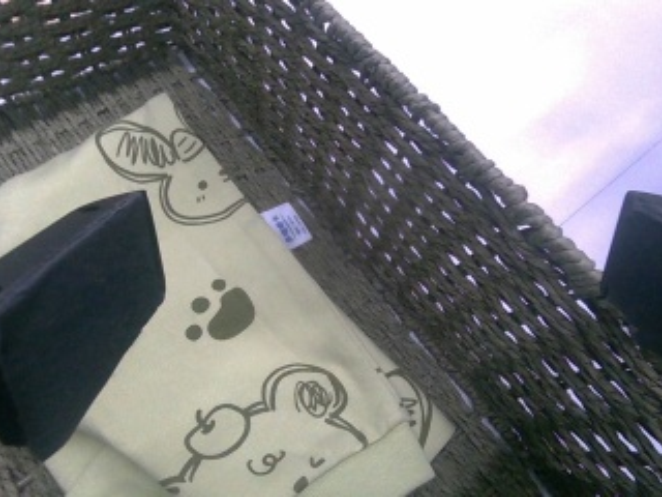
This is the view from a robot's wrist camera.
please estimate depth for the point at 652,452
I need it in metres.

0.134 metres

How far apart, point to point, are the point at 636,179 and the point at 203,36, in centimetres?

29.0 centimetres

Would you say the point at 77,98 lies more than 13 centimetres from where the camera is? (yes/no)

yes

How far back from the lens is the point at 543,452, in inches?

7.4 inches

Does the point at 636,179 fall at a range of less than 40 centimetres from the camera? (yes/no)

yes

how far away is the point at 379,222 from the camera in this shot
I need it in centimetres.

20.1 centimetres

